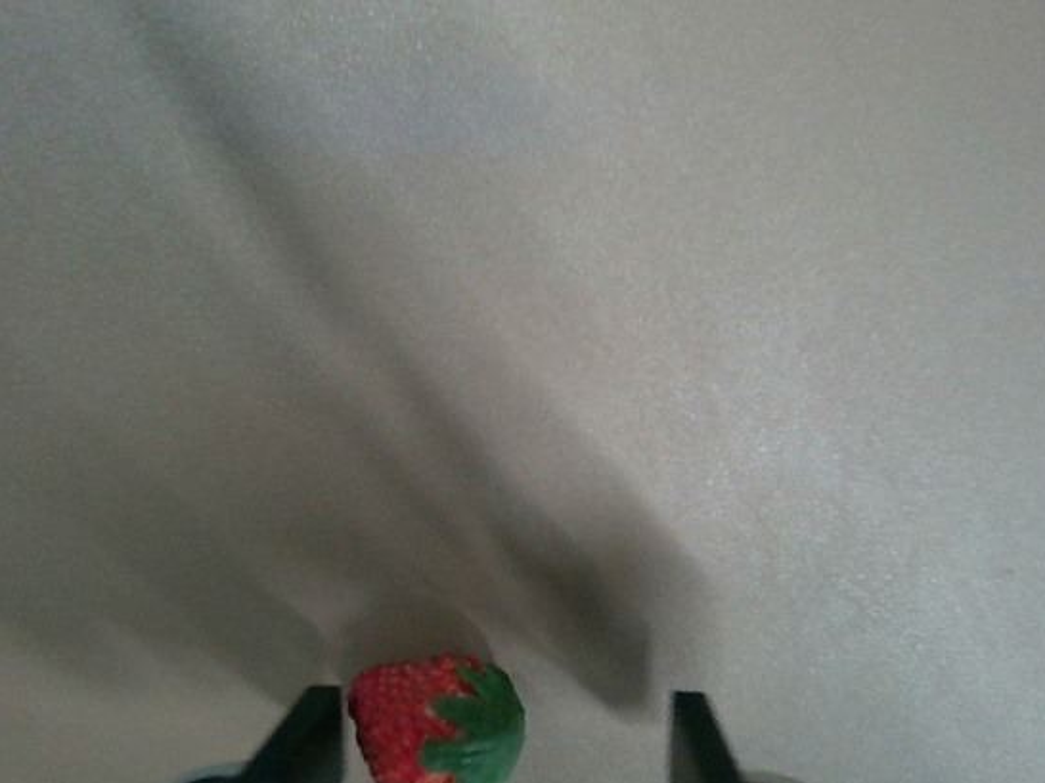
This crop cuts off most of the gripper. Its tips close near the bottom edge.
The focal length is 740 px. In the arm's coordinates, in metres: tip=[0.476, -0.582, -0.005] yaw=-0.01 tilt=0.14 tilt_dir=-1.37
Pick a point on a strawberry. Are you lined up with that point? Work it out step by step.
Strawberry: pixel (437, 736)
Going straight down, the gripper lands at: (506, 748)
Offset right in the image ~ -0.012 m
Offset up in the image ~ 0.019 m
Image right, in the arm's axes = (cos(yaw), sin(yaw)) = (cos(-0.01), sin(-0.01)) = (1.000, -0.010)
Image up, in the arm's axes = (-sin(yaw), cos(yaw)) = (0.010, 1.000)
Move = offset right * image right + offset up * image up = -0.012 * (1.000, -0.010) + 0.019 * (0.010, 1.000) = (-0.012, 0.019) m
Goal = tip + move = (0.476, -0.582) + (-0.012, 0.019) = (0.464, -0.563) m
Length of the move = sqrt((-0.012)**2 + 0.019**2) = 0.022 m
Lined up (within 0.02 m)? 0.022 >= 0.02, so no
